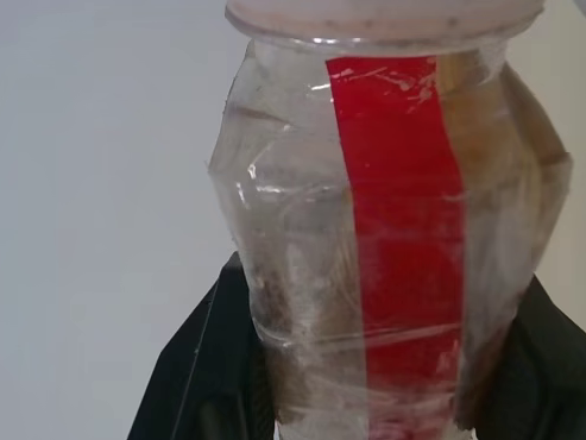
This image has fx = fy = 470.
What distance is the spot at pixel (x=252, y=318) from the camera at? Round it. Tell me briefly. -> Around 7 cm.
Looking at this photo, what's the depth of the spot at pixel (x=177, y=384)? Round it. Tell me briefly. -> 6 cm.
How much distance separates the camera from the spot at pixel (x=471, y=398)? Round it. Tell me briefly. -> The depth is 7 cm.
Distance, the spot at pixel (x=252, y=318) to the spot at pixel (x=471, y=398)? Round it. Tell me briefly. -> Just about 3 cm.
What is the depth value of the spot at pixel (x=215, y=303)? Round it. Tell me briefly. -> Around 7 cm.
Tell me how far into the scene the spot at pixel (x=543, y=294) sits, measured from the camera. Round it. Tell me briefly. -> Roughly 7 cm.
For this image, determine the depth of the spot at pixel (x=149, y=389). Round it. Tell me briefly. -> Roughly 6 cm.
